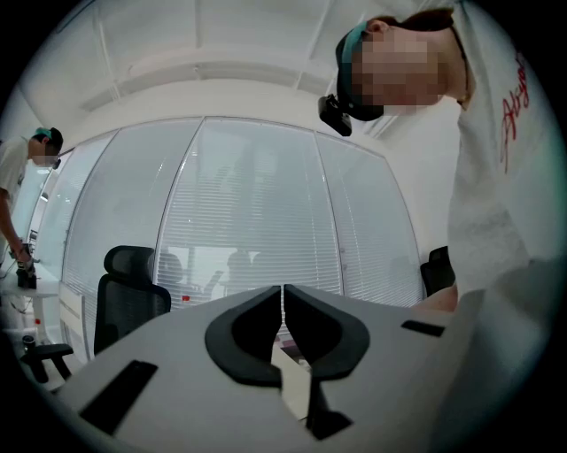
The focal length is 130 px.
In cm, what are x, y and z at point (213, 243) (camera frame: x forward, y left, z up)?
(67.7, 37.4, -10.4)

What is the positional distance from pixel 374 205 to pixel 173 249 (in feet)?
5.026

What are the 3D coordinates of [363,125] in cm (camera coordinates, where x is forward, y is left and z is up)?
(159.8, -126.5, 154.7)

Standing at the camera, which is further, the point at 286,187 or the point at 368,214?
the point at 368,214

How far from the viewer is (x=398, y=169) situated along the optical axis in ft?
4.624

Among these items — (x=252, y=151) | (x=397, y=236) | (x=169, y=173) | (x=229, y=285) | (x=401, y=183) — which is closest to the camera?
(x=229, y=285)

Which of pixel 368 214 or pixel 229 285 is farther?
pixel 368 214

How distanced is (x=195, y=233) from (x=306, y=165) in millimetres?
923

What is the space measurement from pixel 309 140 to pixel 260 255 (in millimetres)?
1128

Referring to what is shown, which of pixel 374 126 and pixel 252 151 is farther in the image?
pixel 374 126

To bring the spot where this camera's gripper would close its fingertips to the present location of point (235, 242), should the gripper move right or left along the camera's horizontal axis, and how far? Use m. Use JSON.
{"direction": "left", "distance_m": 0.264}

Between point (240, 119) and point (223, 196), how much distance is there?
84.8 cm

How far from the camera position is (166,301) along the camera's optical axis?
0.405m

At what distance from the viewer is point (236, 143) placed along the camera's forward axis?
926 mm

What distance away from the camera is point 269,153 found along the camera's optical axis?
0.966 metres

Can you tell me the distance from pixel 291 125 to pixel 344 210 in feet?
3.149

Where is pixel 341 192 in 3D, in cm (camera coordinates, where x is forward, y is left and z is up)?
(100.9, -47.9, 26.1)

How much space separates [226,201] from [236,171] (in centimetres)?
23.8

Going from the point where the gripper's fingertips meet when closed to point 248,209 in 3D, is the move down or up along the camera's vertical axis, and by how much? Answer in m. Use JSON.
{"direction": "up", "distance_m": 0.147}

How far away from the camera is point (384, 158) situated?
4.688ft

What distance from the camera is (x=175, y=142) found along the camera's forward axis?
0.800 m

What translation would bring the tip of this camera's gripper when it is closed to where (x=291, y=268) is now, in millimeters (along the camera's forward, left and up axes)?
(627, -49, -196)

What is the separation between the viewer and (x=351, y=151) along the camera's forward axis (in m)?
1.251

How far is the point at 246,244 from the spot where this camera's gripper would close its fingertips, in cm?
64.7

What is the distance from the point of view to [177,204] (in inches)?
26.86

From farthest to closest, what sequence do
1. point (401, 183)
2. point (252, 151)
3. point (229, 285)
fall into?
point (401, 183) → point (252, 151) → point (229, 285)

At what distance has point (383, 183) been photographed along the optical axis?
48.02 inches
